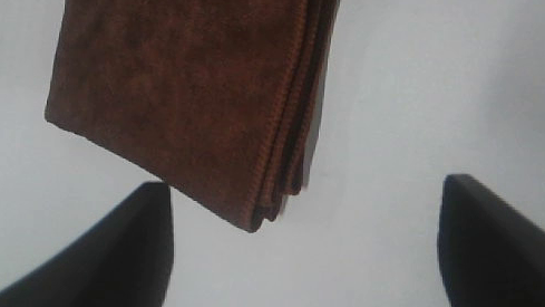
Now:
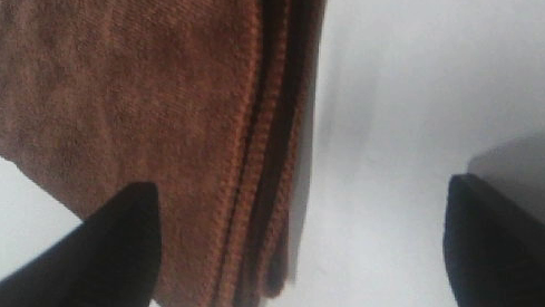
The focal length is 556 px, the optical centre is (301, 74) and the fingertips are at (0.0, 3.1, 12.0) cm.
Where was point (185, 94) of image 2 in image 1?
[245, 68]
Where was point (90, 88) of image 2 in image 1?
[167, 72]
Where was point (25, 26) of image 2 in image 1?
[112, 33]
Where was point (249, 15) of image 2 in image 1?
[298, 16]
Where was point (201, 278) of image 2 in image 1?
[250, 181]
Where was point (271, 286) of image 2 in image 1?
[294, 185]
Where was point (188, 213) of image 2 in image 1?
[242, 142]
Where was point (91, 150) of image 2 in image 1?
[162, 114]
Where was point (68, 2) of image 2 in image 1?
[156, 16]
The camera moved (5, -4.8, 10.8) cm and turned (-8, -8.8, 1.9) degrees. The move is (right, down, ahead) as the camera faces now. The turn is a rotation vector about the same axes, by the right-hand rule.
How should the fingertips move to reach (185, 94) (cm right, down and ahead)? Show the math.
In image 1: (245, 68)
Lens distortion: small
With the camera's turn undone = (245, 68) rotated by (8, 8.8, -1.9) degrees = (329, -10)
Parallax in x = 329 - 185 = 144 px
Pixels from centre = 329 - 301 = 28 px
Depth = (focal length × move right - pixels from centre × move ahead) / parallax = (556 × 5 - 28 × 10.8) / 144 = (2780 - 302.4) / 144 = 2477.6 / 144 = 17.2 cm
Right of the camera = (x - centre x) × depth / focal length = (185 - 301) × 17.2 / 556 = -3.6 cm
Down from the camera = (y - centre y) × depth / focal length = (94 - 74) × 17.2 / 556 = 0.6 cm
From the fingertips = (right, down, depth) - fingertips = (-3.6, 0.6, 17.2) - (0.0, 3.1, 12.0) = (-3.6, -2.5, 5.2) cm
Is that point where the fingertips would close? no
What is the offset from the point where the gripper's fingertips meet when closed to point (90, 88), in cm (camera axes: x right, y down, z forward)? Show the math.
In image 1: (167, 72)
Lens distortion: small
With the camera's turn undone = (167, 72) rotated by (8, 8.8, -1.9) degrees = (253, -2)
Parallax in x = 253 - 90 = 163 px
Pixels from centre = 253 - 301 = -48 px
Depth = (focal length × move right - pixels from centre × move ahead) / parallax = (556 × 5 - (-48) × 10.8) / 163 = (2780 - (-518.4)) / 163 = 3298.4 / 163 = 20.2 cm
Right of the camera = (x - centre x) × depth / focal length = (90 - 301) × 20.2 / 556 = -7.7 cm
Down from the camera = (y - centre y) × depth / focal length = (88 - 74) × 20.2 / 556 = 0.5 cm
From the fingertips = (right, down, depth) - fingertips = (-7.7, 0.5, 20.2) - (0.0, 3.1, 12.0) = (-7.7, -2.6, 8.2) cm
Is that point where the fingertips would close? no
